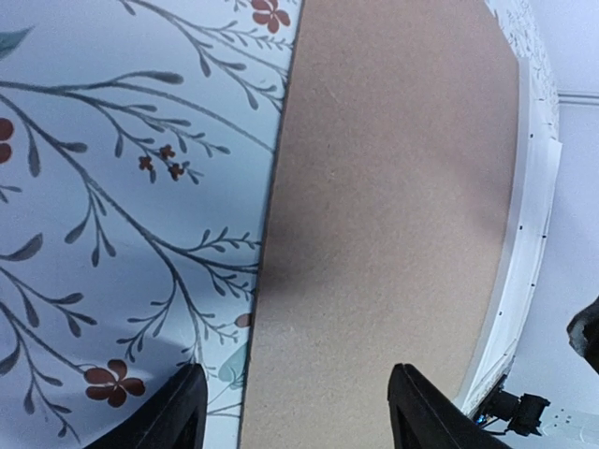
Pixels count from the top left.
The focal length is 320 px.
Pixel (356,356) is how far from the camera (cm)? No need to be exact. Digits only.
15
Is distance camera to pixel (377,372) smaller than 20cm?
yep
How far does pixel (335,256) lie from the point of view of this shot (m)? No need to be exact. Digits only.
0.13
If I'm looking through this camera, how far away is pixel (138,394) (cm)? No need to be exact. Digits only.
8
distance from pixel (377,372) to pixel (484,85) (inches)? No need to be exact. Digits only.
9
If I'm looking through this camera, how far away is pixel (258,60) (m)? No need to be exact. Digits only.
0.09
